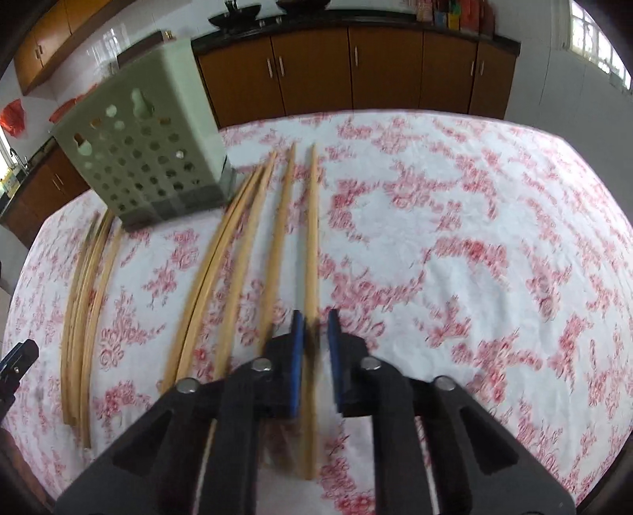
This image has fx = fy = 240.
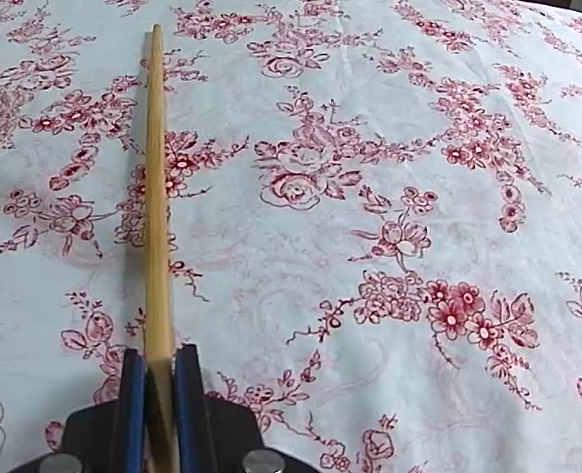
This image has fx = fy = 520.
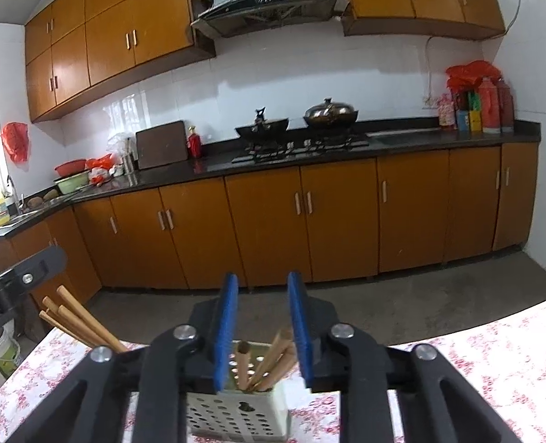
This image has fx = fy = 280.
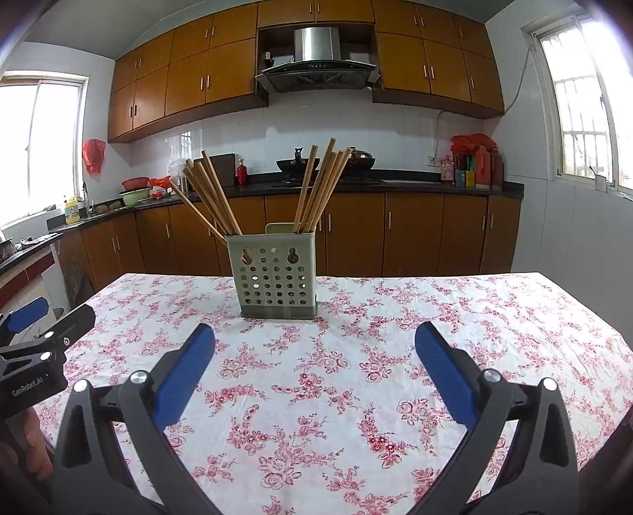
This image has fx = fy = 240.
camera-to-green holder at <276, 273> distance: 35 centimetres
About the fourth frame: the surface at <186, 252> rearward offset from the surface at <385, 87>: 27 centimetres
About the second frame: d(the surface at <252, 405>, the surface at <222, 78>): 14 centimetres
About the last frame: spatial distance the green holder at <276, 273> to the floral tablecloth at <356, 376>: 18 centimetres
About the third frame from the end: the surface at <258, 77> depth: 22 centimetres
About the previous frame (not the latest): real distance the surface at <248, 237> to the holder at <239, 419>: 123 centimetres
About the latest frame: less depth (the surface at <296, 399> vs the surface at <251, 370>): The surface at <296, 399>
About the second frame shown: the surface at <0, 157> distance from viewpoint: 17 centimetres
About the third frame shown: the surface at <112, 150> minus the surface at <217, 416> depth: 161 centimetres
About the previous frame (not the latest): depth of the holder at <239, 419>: 23 centimetres
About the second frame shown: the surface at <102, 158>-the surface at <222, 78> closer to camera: The surface at <102, 158>
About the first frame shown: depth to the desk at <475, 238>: 15 centimetres
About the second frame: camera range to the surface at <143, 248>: 15 centimetres
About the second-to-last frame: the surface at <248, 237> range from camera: 145 centimetres
